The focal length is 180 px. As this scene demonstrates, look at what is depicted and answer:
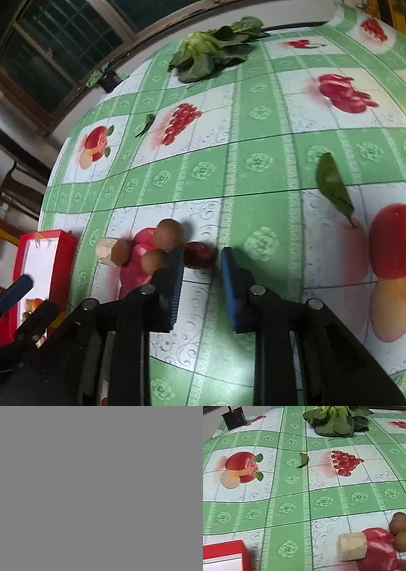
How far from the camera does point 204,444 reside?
394mm

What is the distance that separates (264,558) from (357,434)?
0.351 meters

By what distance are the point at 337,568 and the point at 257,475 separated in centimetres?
21.4

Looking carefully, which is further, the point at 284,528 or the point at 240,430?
the point at 240,430

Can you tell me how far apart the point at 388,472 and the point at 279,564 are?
22.0cm

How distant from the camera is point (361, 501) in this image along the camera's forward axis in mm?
238

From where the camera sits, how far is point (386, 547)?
17.8 cm

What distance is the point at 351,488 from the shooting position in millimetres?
263

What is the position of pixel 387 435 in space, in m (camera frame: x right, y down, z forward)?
(0.192, -0.137, 0.402)

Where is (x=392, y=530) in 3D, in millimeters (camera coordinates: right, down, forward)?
(99, 43, 186)

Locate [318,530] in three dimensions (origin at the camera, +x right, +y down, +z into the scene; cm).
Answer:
(1.6, 4.9, 21.3)

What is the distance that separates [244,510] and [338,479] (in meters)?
0.152

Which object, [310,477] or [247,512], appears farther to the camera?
[310,477]

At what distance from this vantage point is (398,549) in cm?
17.0

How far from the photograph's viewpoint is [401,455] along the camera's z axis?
32.1cm

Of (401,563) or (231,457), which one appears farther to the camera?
(231,457)

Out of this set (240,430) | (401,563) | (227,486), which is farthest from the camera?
(240,430)

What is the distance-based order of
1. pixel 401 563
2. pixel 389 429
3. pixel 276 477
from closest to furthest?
pixel 401 563
pixel 276 477
pixel 389 429

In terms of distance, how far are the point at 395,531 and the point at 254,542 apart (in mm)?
168

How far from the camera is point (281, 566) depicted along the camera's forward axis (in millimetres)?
183

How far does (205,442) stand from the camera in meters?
0.400

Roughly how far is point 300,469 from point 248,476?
0.298 ft

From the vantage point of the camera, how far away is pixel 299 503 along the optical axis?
0.256 m
